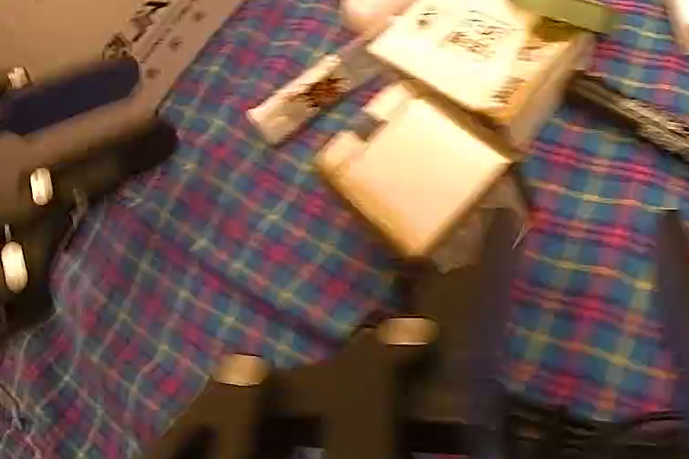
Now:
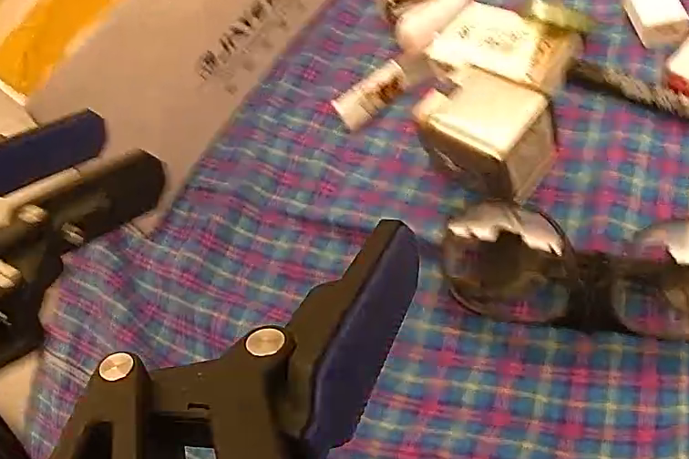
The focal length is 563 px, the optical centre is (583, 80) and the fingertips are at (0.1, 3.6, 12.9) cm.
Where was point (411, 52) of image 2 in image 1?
[358, 41]
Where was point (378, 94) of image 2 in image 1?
[306, 98]
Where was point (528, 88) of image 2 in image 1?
[485, 132]
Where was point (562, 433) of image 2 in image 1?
out of view
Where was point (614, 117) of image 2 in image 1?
[625, 172]
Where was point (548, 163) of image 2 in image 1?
[514, 239]
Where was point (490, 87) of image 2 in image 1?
[427, 129]
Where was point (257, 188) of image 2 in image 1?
[165, 213]
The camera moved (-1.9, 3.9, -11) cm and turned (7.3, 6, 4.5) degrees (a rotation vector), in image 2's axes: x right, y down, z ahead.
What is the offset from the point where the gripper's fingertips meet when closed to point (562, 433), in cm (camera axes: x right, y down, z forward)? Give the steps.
In image 1: out of view, so can't triangulate
Estimated depth ≈ 19.0 cm
Right of the camera ≈ -0.8 cm
Down from the camera ≈ 13.9 cm
Offset = (right, down, depth) − fingertips = (-0.8, 13.9, 19.0) − (0.1, 3.6, 12.9) = (-0.9, 10.3, 6.1) cm
Would the fingertips close on that exact spot? no
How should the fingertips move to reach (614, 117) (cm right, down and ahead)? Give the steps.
In image 1: (625, 172)
Lens distortion: small
With the camera's turn undone = (625, 172) rotated by (-7.3, -6, -4.5) degrees = (576, 246)
Shift in y = 246 − 117 = 129 px
Pixels from centre = 246 − 80 = 166 px
Depth = (focal length × move down − pixels from centre × move ahead) ÷ shift = (563 × 3.9 − 166 × (-11)) ÷ 129 = (2195.7 − (-1826)) ÷ 129 = 4021.7 ÷ 129 = 31.2 cm
Right of the camera = (x − centre x) × depth ÷ focal length = (614 − 583) × 31.2 ÷ 563 = 1.7 cm
Down from the camera = (y − centre y) × depth ÷ focal length = (117 − 80) × 31.2 ÷ 563 = 2.1 cm
Offset = (right, down, depth) − fingertips = (1.7, 2.1, 31.2) − (0.1, 3.6, 12.9) = (1.6, -1.5, 18.3) cm
Would the fingertips close on that exact spot? no
